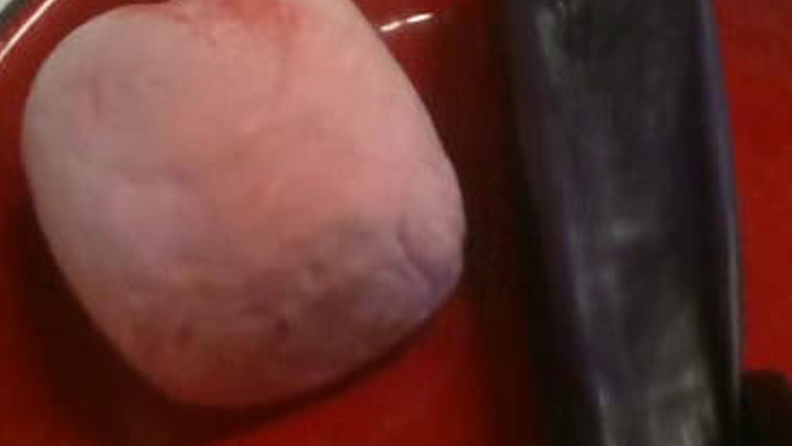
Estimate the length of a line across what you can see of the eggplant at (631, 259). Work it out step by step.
Actual size ≈ 3.0 cm
Endpoints: (543, 271), (739, 245)
Size in the image = √((739 − 543)² + (271 − 245)²) = 198 px
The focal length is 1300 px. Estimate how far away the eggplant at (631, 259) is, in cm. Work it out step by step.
Distance = focal length × actual size / size in the image = 1300 × 3.0 / 198 = 19.7 cm
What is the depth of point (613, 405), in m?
0.182
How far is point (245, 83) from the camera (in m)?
0.192
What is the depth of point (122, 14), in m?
0.205
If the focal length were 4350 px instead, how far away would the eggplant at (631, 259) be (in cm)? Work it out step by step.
Distance = focal length × actual size / size in the image = 4350 × 3.0 / 198 = 65.9 cm
